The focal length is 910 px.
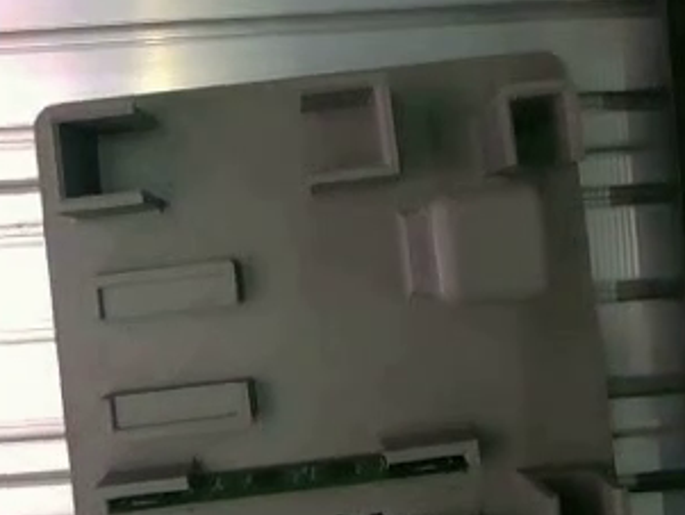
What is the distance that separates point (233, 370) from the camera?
35.9 cm

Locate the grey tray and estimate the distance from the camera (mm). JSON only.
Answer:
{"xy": [292, 272], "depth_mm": 360}

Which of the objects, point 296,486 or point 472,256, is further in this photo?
point 296,486

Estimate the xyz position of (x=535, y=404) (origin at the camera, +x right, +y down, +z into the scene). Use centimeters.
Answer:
(7.7, 5.9, 36.6)

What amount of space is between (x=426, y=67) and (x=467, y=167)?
4.4cm

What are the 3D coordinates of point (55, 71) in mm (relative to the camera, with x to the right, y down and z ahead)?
(-118, -76, 365)

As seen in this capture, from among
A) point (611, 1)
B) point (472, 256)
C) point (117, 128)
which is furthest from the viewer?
point (611, 1)

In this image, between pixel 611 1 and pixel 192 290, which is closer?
pixel 192 290

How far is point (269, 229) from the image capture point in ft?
1.180

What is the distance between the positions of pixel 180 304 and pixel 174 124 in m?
0.072

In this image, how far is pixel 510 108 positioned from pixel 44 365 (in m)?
0.211

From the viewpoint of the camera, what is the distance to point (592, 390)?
1.207 ft

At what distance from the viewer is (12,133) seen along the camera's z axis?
0.365 m

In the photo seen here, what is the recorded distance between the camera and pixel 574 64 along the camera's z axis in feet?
1.226

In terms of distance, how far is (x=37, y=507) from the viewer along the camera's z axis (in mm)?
367

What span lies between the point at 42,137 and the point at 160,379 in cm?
10.4

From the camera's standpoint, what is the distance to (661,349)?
37.6cm

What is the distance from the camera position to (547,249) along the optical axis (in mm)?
229
